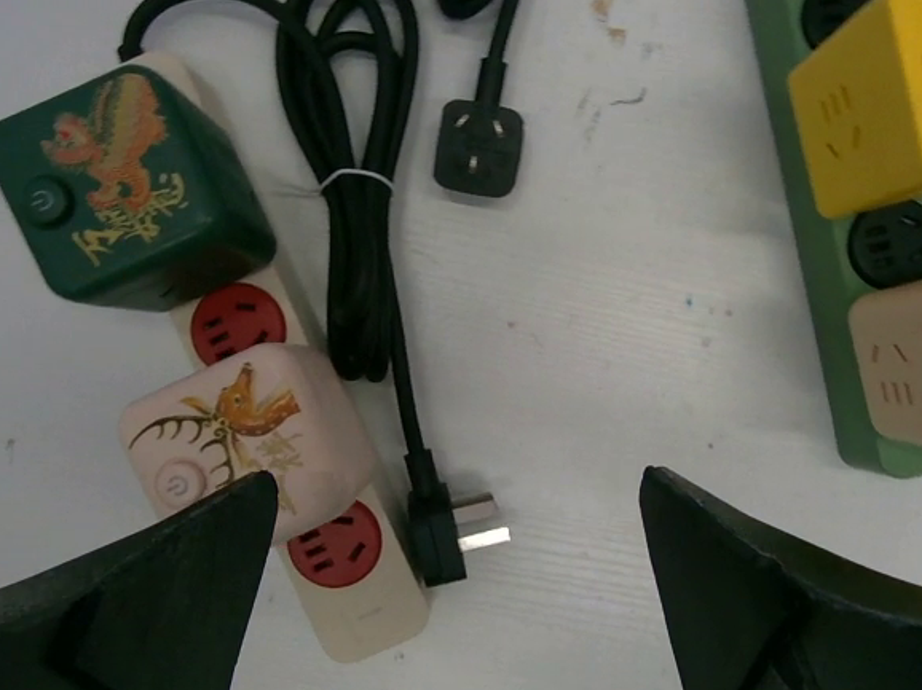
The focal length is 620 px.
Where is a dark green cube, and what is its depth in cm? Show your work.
Location: (125, 179)
Opposite edges: (78, 87), (181, 303)
Size in the image = sqrt((181 - 78)^2 + (303 - 87)^2) = 239 px
True size ≈ 7.3 cm
Depth = focal length * true size / size in the image = 620 * 7.3 / 239 = 18.9 cm
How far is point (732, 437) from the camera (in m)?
0.272
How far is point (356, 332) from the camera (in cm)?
23.7
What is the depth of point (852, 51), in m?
0.198
